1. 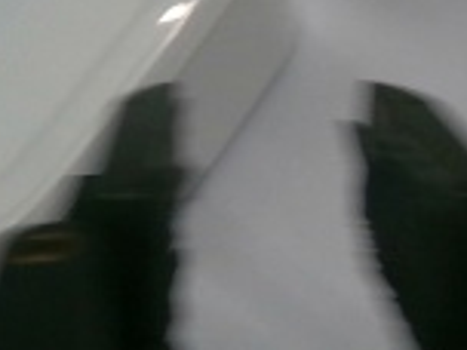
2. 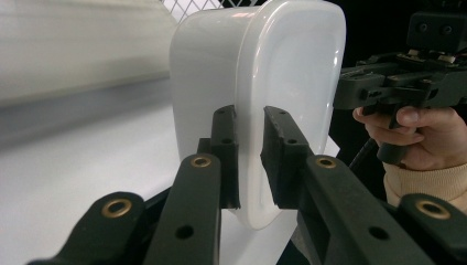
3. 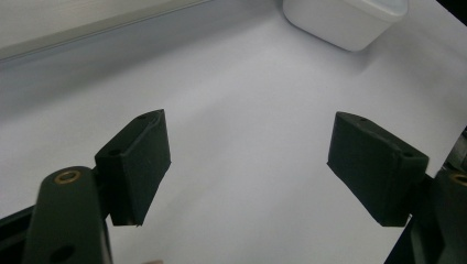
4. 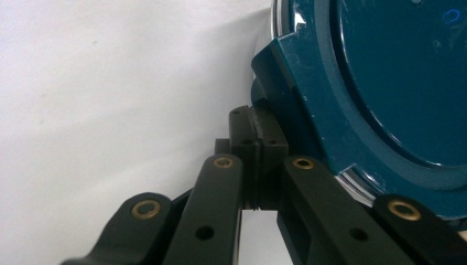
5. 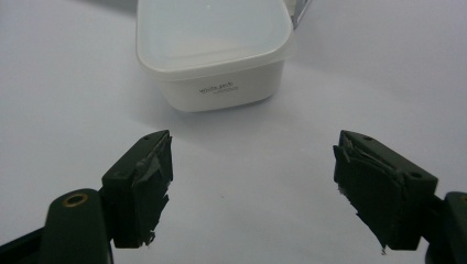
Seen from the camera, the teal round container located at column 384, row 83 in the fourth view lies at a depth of 9.6 cm.
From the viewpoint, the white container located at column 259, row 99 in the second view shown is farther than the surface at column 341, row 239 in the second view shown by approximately 6.6 cm.
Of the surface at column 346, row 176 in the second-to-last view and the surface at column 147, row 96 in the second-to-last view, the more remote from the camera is the surface at column 147, row 96 in the second-to-last view.
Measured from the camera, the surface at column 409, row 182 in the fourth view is 9.5 cm away.
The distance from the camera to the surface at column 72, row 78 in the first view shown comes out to 14.8 cm.
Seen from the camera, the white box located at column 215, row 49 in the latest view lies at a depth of 16.1 cm.
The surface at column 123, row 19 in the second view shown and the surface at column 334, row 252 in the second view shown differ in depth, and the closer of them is the surface at column 334, row 252 in the second view shown.
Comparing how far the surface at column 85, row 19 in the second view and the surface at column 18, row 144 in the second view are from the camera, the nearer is the surface at column 18, row 144 in the second view.
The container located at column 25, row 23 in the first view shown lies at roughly 15.8 cm from the camera.
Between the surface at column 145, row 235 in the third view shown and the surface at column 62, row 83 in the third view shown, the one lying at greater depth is the surface at column 62, row 83 in the third view shown.
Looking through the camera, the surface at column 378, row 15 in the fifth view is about 24.9 cm away.
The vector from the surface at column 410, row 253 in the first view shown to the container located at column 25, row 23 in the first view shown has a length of 11.4 cm.
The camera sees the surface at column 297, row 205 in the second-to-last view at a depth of 6.7 cm.
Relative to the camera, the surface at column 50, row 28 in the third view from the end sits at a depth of 17.9 cm.
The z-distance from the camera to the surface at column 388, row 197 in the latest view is 6.9 cm.
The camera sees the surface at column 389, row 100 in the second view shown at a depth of 18.8 cm.
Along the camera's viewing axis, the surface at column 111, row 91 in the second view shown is 28.9 cm out.
